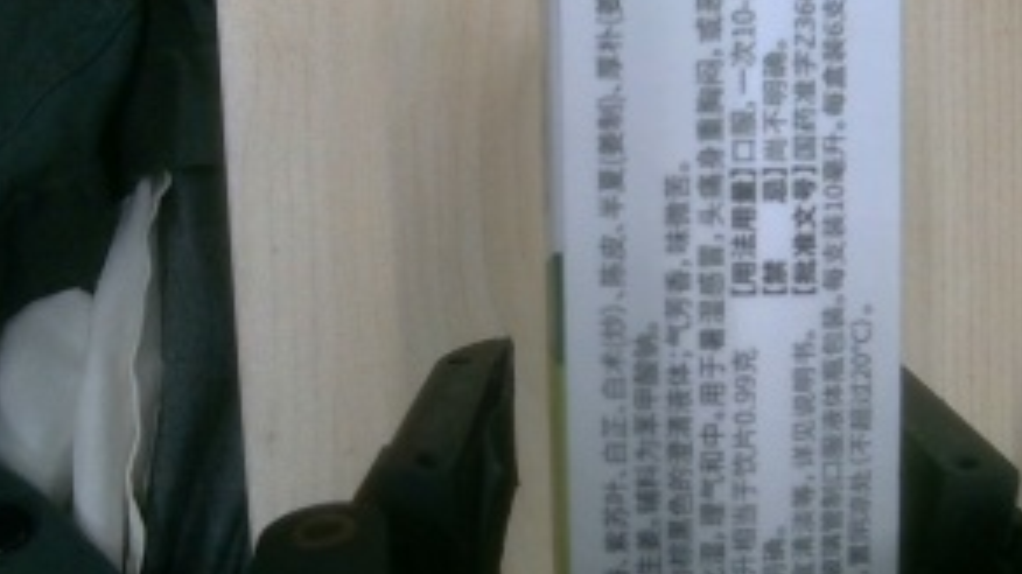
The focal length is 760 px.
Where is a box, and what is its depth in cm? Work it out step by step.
Pixel: (726, 330)
Edge pixels: (561, 350), (900, 342)
Span in the image = √((900 - 561)² + (350 - 342)²) = 339 px
Physical span ≈ 2.6 cm
Distance from the camera = focal length × physical span / span in the image = 760 × 2.6 / 339 = 5.8 cm
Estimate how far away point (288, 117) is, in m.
0.148
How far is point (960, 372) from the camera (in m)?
0.157
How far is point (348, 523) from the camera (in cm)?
7.1
